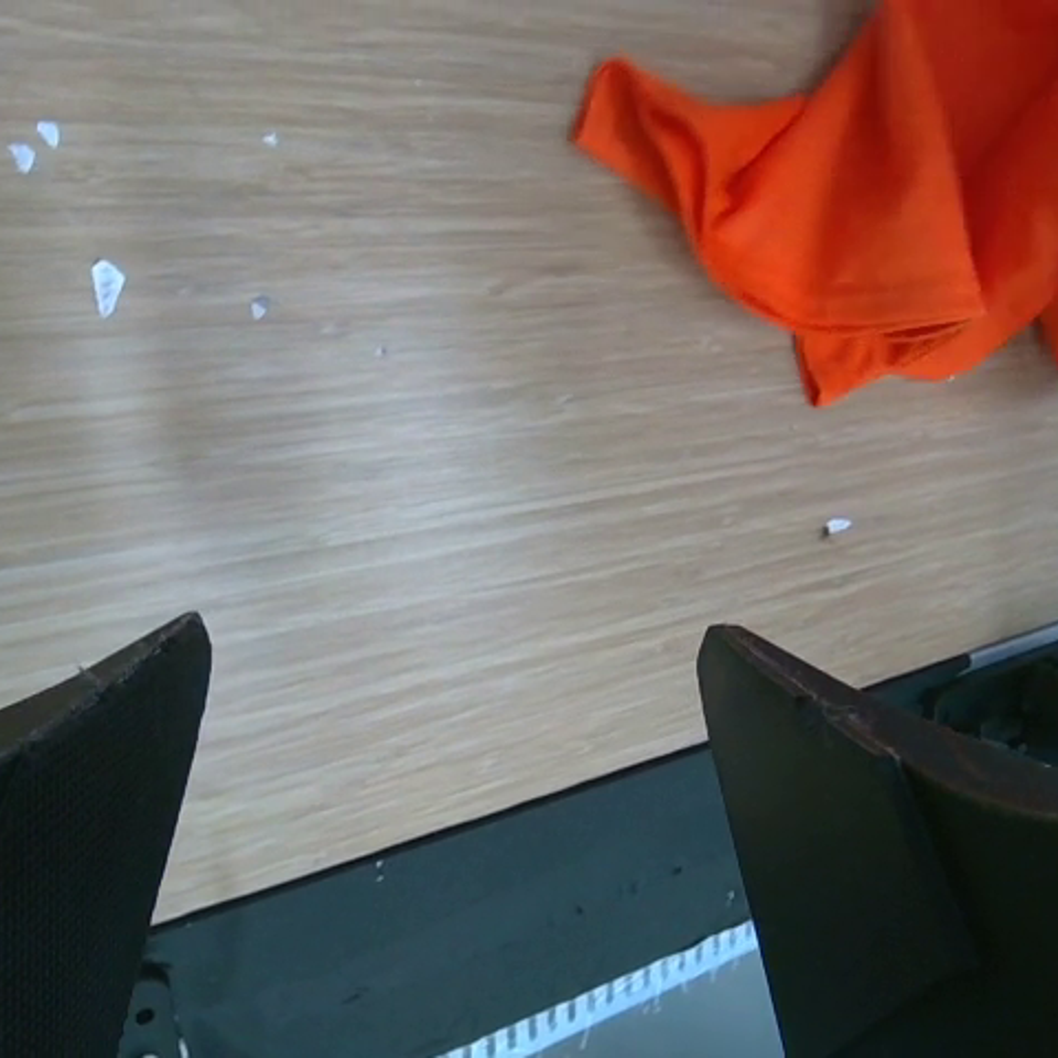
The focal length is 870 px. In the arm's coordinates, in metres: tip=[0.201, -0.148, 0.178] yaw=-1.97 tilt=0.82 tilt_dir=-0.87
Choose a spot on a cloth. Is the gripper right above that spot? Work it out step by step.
Cloth: pixel (975, 181)
Spot straight below the gripper: (248, 513)
Gap right in the image: about 0.317 m
Gap up in the image: about 0.136 m
Image right, in the arm's axes = (cos(yaw), sin(yaw)) = (cos(-1.97), sin(-1.97)) = (-0.389, -0.921)
Image up, in the arm's axes = (-sin(yaw), cos(yaw)) = (0.921, -0.389)
Move = gap right * image right + gap up * image up = 0.317 * (-0.389, -0.921) + 0.136 * (0.921, -0.389) = (0.002, -0.345) m
Target = tip + move = (0.201, -0.148) + (0.002, -0.345) = (0.203, -0.493) m
Distance to move = sqrt(0.002^2 + (-0.345)^2) = 0.345 m
Lined up (within 0.02 m)? 0.345 >= 0.02, so no
